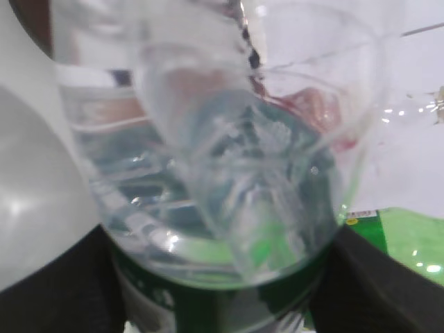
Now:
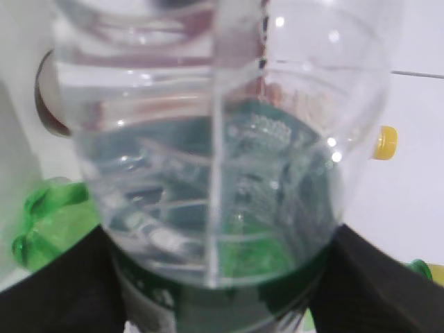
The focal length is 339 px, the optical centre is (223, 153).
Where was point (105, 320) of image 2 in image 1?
on the gripper
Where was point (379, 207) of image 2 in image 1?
out of view
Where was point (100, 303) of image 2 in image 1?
on the gripper
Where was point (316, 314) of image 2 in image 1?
on the gripper
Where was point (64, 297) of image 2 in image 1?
on the gripper
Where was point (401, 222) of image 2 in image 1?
out of view
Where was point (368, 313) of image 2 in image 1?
on the gripper
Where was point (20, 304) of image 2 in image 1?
on the gripper
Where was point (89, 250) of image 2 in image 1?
on the gripper
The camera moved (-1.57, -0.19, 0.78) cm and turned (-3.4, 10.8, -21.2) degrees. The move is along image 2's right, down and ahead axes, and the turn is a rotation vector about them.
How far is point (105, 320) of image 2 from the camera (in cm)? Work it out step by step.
In image 1: it moves with the camera, so can't triangulate
Depth ≈ 8.4 cm
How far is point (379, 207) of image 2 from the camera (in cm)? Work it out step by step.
In image 1: out of view, so can't triangulate
Depth ≈ 42.6 cm
